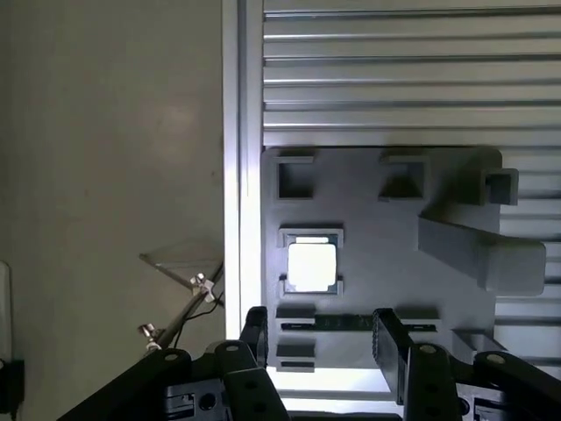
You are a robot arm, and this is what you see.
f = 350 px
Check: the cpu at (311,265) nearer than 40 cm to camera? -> Yep
